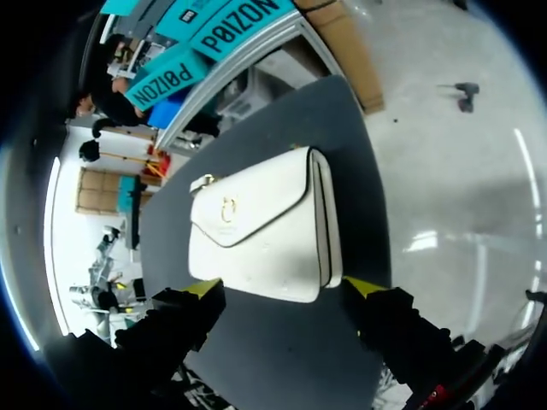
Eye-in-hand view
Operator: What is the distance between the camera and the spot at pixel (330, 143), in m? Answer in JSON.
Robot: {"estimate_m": 0.191}
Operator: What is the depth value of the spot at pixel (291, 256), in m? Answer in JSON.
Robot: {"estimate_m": 0.137}
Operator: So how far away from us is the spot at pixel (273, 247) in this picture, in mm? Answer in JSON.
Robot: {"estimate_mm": 148}
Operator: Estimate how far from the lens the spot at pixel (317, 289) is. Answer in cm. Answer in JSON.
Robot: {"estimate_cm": 12.0}
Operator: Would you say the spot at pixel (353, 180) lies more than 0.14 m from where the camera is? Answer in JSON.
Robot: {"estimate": true}
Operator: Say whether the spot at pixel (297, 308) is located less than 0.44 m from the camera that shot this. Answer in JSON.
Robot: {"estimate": true}
